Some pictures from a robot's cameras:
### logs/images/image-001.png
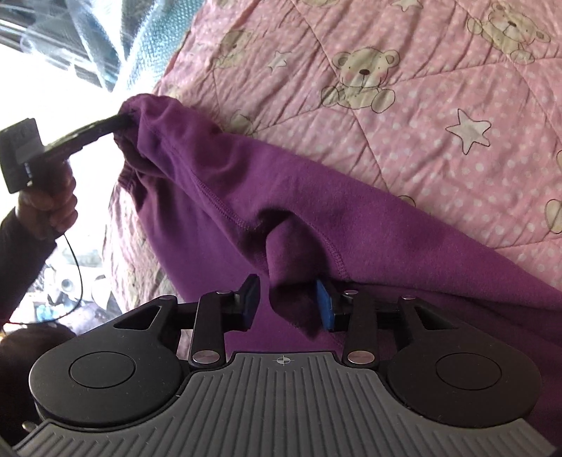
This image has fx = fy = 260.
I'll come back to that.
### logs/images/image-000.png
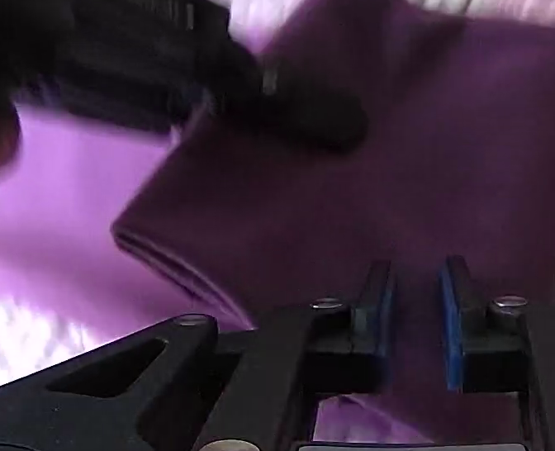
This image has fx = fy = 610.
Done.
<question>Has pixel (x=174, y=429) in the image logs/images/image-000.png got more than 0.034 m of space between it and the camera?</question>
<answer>yes</answer>
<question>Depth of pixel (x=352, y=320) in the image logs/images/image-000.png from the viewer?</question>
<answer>It's about 0.101 m away.</answer>
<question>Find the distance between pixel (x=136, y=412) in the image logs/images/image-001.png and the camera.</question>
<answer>Pixel (x=136, y=412) in the image logs/images/image-001.png sits about 0.039 m away.</answer>
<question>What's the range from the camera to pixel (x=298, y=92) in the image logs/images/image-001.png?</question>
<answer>0.216 m, roughly.</answer>
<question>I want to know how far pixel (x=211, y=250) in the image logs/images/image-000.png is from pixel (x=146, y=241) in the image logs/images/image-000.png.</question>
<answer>Straight line: 0.018 m.</answer>
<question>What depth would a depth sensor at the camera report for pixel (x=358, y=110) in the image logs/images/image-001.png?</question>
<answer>That's 0.181 m.</answer>
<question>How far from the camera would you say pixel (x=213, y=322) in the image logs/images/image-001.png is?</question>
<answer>Roughly 0.072 m from the viewpoint.</answer>
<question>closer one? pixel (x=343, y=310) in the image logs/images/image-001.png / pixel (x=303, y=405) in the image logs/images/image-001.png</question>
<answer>Pixel (x=303, y=405) in the image logs/images/image-001.png.</answer>
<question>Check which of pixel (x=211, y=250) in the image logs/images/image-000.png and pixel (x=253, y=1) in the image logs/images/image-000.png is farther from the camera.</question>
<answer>My answer is pixel (x=253, y=1) in the image logs/images/image-000.png.</answer>
